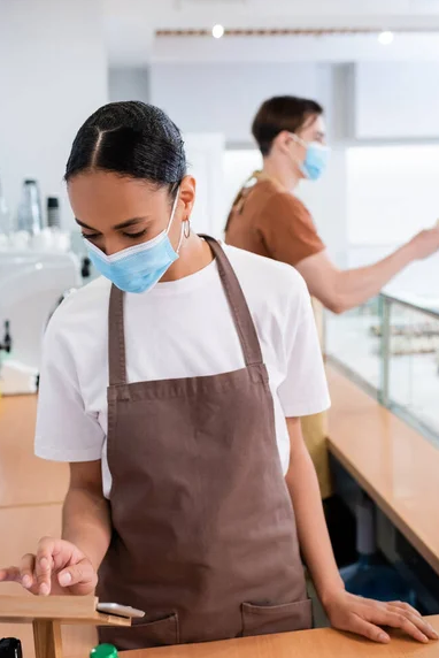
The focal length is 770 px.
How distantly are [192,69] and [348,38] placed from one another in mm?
1498

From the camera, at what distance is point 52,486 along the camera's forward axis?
6.72 ft

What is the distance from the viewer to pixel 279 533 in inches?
46.0

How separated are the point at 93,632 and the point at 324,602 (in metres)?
0.42

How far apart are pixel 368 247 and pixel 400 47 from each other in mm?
1765

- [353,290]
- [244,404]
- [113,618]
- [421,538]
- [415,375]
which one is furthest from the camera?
[415,375]

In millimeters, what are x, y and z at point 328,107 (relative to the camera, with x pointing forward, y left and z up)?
(6869, -970, 1975)

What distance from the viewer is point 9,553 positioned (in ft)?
5.51

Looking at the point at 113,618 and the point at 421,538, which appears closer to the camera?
the point at 113,618

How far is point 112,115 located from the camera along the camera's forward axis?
39.3 inches

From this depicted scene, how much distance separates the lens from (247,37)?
5.62 metres

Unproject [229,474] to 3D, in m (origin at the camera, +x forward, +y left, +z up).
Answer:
(1.12, -0.01, -0.21)

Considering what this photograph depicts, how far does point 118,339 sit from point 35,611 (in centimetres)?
47

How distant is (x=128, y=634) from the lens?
1.18 metres

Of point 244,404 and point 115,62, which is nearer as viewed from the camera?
point 244,404

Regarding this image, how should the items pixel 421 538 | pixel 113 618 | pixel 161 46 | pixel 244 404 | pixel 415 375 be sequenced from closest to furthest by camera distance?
1. pixel 113 618
2. pixel 244 404
3. pixel 421 538
4. pixel 415 375
5. pixel 161 46

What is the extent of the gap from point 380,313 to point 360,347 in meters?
0.38

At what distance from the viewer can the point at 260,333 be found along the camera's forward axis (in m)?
1.17

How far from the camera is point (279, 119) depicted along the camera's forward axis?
2.21 meters

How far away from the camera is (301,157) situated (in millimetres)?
2209

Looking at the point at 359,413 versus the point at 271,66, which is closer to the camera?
the point at 359,413

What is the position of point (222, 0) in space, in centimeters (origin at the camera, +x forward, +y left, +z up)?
(419, -2, 179)

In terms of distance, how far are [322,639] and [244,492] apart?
233 mm
